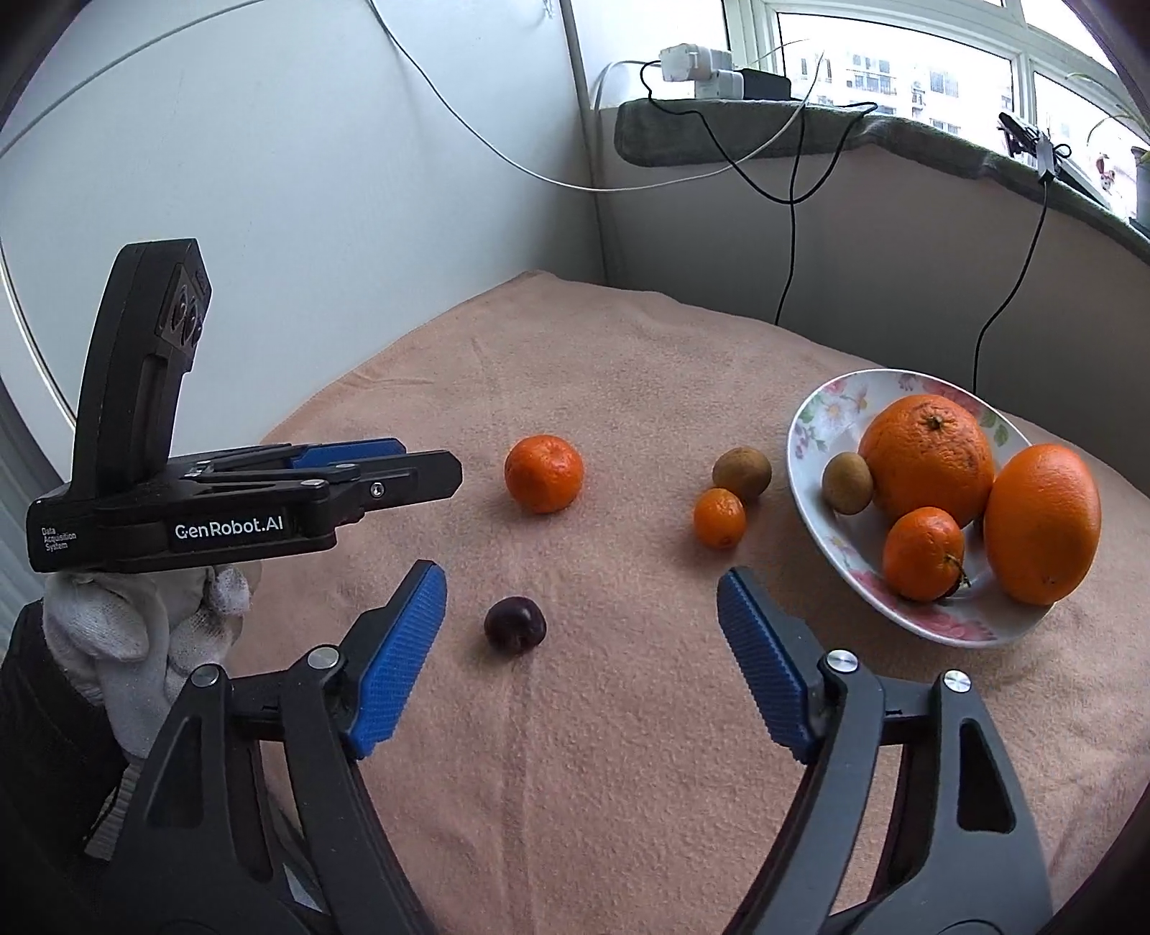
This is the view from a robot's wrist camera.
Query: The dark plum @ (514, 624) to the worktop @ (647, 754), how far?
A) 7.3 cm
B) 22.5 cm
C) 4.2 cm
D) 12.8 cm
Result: A)
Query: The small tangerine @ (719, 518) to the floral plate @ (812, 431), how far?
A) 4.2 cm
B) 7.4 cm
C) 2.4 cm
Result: B)
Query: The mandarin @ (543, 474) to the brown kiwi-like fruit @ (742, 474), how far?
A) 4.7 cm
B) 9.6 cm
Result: B)
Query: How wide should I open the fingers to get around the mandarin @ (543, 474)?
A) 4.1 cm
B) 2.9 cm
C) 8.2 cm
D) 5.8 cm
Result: A)
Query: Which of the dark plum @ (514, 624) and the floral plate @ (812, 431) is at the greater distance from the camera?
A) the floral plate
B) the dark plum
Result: A)
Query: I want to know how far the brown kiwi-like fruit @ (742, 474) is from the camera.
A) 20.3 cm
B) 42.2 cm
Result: A)
